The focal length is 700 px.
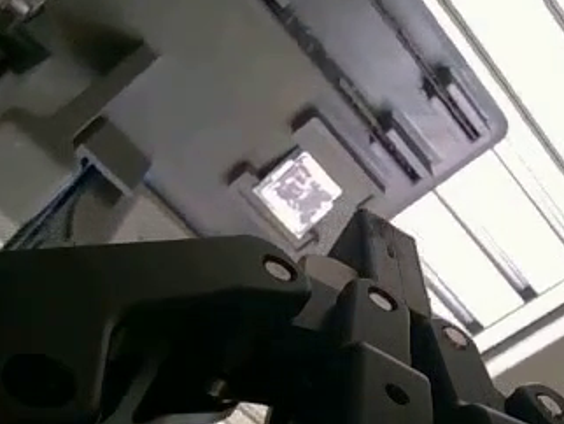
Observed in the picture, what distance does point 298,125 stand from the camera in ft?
1.183

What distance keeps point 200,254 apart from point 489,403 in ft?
0.166

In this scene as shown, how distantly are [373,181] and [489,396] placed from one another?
264mm

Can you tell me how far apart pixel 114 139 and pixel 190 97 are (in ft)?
0.144

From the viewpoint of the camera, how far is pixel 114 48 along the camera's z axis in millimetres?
357

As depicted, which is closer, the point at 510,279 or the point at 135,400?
the point at 135,400

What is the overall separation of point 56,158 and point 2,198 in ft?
0.079

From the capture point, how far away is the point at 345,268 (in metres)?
0.133

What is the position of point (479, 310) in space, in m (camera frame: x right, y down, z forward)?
(0.121, 0.061, 0.414)

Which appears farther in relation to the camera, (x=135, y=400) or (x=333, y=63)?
(x=333, y=63)

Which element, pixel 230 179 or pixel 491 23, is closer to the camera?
pixel 491 23

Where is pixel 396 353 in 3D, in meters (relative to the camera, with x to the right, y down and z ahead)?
(0.017, 0.021, 0.103)

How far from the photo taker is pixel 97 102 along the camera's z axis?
28.3 centimetres

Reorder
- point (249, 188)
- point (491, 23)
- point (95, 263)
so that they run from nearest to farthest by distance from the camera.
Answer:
1. point (95, 263)
2. point (491, 23)
3. point (249, 188)

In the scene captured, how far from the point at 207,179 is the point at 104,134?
0.058 meters

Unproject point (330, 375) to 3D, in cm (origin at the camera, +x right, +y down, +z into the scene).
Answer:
(0.7, 2.3, 9.8)

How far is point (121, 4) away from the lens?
347 millimetres

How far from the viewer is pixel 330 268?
12.9cm

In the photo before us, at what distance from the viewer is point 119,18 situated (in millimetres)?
350

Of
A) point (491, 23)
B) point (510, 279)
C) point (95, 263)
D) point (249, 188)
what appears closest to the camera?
point (95, 263)

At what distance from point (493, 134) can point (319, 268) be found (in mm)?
255

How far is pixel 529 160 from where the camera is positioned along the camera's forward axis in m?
0.368

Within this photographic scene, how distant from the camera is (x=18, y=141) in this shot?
0.233 m
